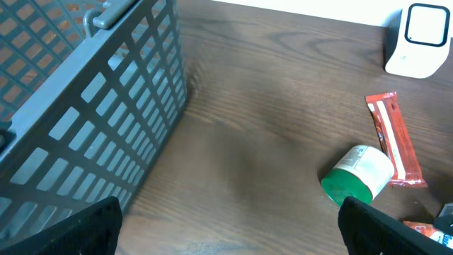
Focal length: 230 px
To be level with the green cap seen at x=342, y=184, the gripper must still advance 178 mm.
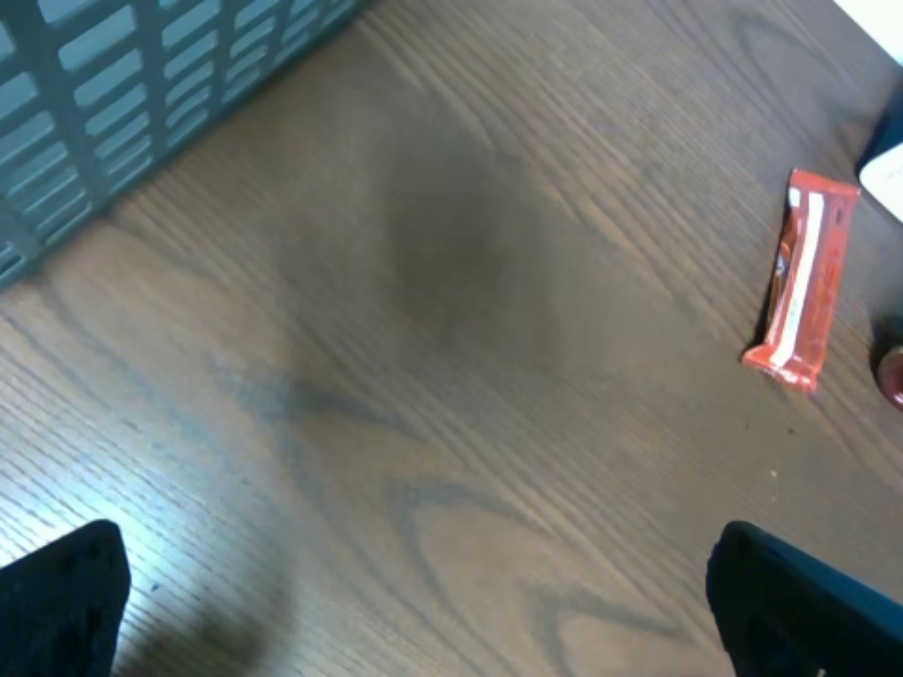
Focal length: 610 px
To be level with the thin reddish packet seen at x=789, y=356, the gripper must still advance 316 mm.
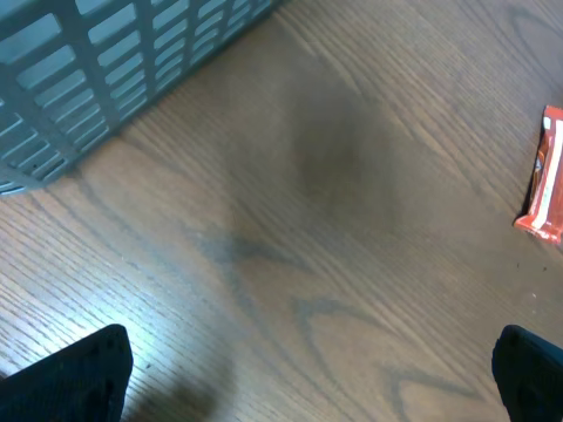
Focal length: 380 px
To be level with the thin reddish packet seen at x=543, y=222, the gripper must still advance 314 mm.
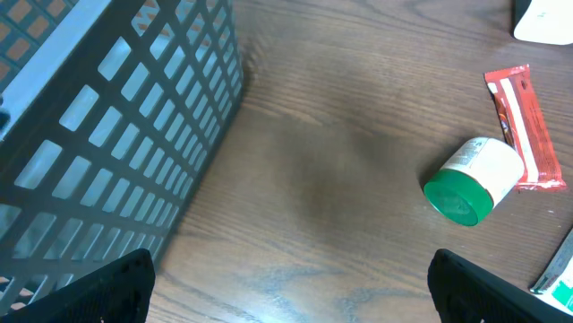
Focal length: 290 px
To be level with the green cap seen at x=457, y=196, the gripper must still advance 183 mm.
